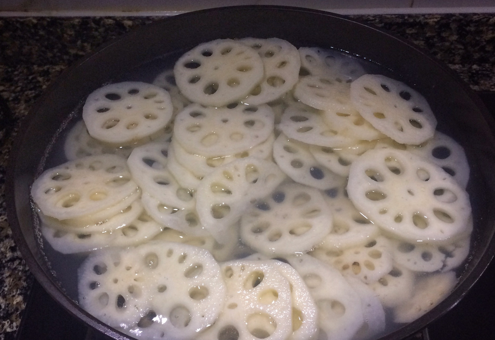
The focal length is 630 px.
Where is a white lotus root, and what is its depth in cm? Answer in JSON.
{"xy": [408, 195], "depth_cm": 32.9}
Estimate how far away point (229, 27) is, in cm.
38.7
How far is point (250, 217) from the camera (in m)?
0.335
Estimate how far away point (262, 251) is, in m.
0.322
